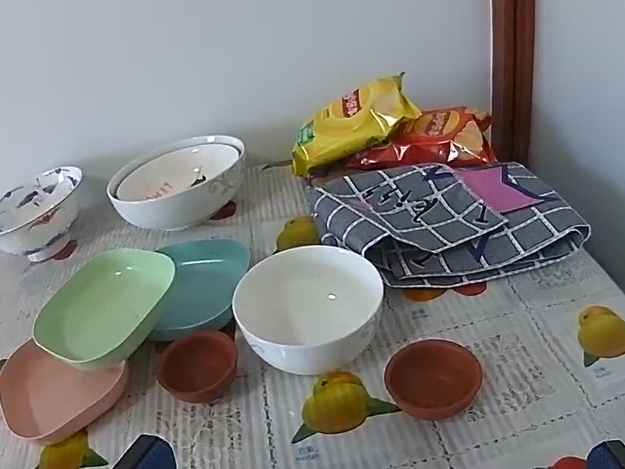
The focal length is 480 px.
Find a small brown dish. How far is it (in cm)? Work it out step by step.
Pixel: (434, 379)
Endpoints: (384, 380), (481, 380)
Size in pixels = 481 − 384 = 97 px
Real size ≈ 7.2 cm
Distance = focal length × real size / size in pixels = 480 × 7.2 / 97 = 35.6 cm
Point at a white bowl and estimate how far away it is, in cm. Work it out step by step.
Pixel: (308, 305)
Endpoints: (232, 309), (380, 309)
Size in pixels = 380 − 232 = 148 px
Real size ≈ 11.9 cm
Distance = focal length × real size / size in pixels = 480 × 11.9 / 148 = 38.6 cm
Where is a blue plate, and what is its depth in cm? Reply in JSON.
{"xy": [208, 267], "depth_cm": 50.1}
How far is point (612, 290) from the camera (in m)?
0.448
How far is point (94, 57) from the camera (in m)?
0.545
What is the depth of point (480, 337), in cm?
41.2
